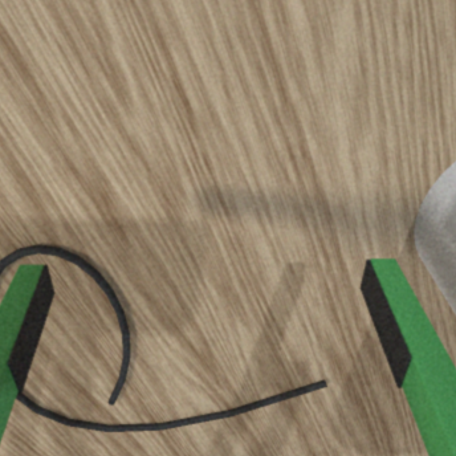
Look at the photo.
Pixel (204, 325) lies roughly 8.3 centimeters from the fingertips.
